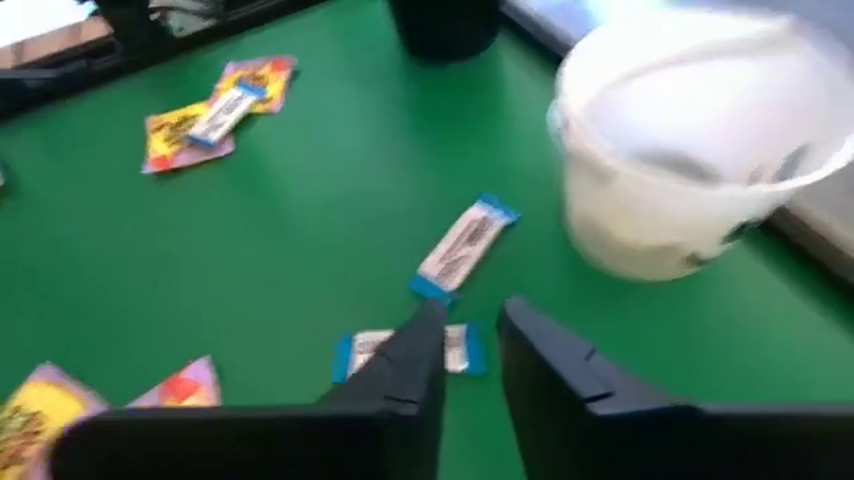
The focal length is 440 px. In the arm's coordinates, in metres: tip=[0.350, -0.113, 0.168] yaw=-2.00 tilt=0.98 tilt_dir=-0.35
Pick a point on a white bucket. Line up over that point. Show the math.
White bucket: pixel (701, 114)
Going straight down, the gripper lands at: (486, 444)
Error right in the image ≈ 0.161 m
Error up in the image ≈ 0.194 m
Image right, in the arm's axes = (cos(yaw), sin(yaw)) = (cos(-2.00), sin(-2.00)) = (-0.416, -0.909)
Image up, in the arm's axes = (-sin(yaw), cos(yaw)) = (0.909, -0.416)
Move = error right * image right + error up * image up = 0.161 * (-0.416, -0.909) + 0.194 * (0.909, -0.416) = (0.109, -0.227) m
New position = tip + move = (0.350, -0.113) + (0.109, -0.227) = (0.459, -0.340) m
Length of the move = sqrt(0.109^2 + (-0.227)^2) = 0.252 m
Lined up to begin with (within 0.02 m)? 0.252 >= 0.02, so no
